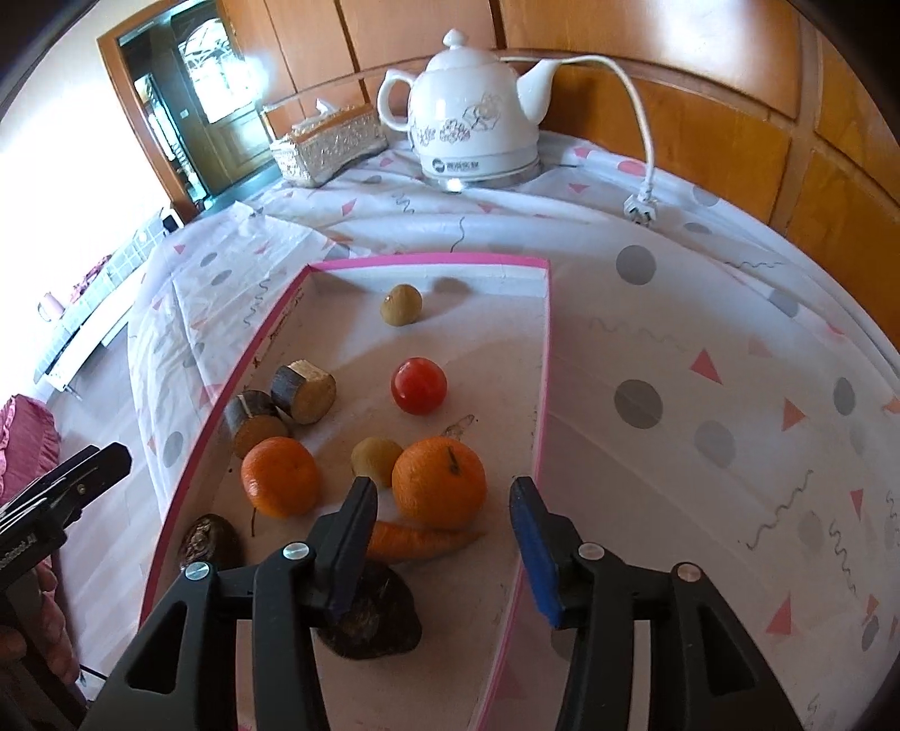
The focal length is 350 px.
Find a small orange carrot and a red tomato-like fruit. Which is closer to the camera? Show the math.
Small orange carrot: pixel (421, 540), depth ≈ 14.0 cm
Red tomato-like fruit: pixel (419, 384), depth ≈ 17.4 cm
Comparison: 14.0 < 17.4
Closer: small orange carrot
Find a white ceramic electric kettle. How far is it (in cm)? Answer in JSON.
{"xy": [478, 112], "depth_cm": 26.4}
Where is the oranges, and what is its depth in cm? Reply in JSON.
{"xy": [440, 483], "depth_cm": 13.4}
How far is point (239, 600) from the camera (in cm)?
6.0
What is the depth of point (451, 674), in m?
0.114
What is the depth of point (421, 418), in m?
0.188
